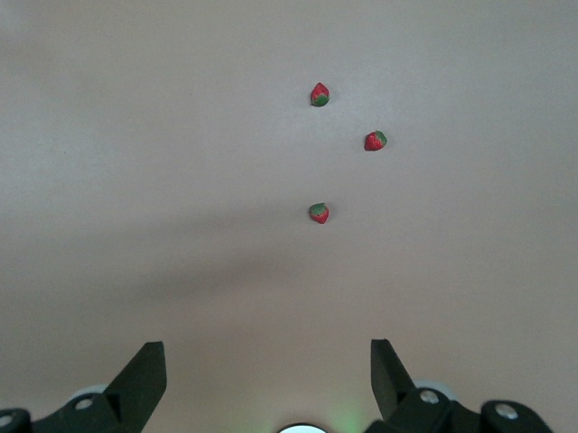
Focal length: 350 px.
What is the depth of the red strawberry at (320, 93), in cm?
56.3
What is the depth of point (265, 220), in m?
0.636
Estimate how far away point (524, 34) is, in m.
0.566
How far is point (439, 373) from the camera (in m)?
0.690
